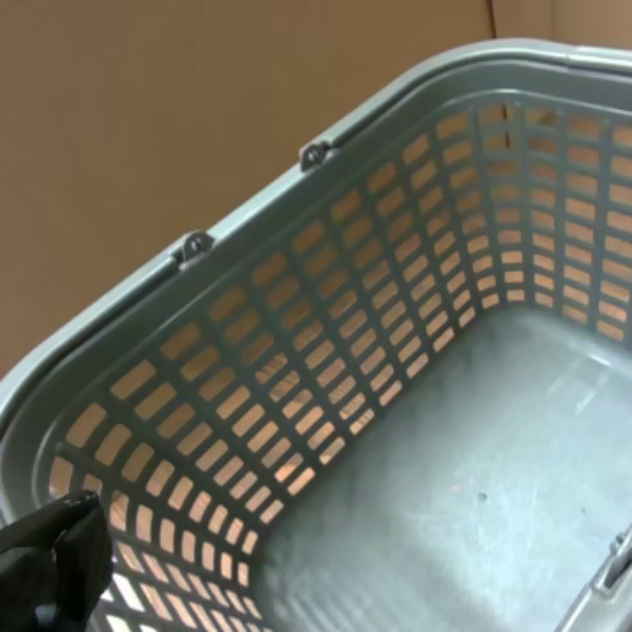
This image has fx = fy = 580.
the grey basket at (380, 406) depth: 0.51 m
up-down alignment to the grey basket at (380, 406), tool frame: 0.22 m down
